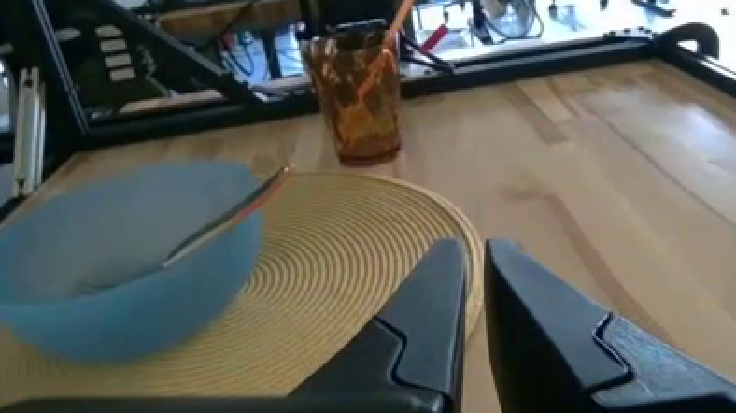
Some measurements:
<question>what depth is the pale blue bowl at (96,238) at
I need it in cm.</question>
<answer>42.5 cm.</answer>
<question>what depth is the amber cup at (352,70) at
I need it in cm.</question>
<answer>52.8 cm.</answer>
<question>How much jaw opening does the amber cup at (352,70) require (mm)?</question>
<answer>73 mm.</answer>
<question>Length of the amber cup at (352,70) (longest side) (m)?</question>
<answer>0.119 m.</answer>
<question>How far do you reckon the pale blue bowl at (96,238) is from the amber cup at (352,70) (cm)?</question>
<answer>23.8 cm.</answer>
